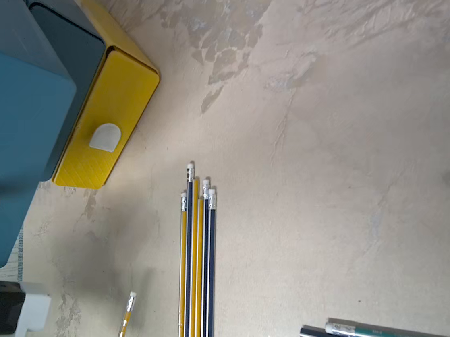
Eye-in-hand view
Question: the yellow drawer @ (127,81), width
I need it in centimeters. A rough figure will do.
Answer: 7

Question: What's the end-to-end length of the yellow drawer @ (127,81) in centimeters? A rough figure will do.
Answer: 18

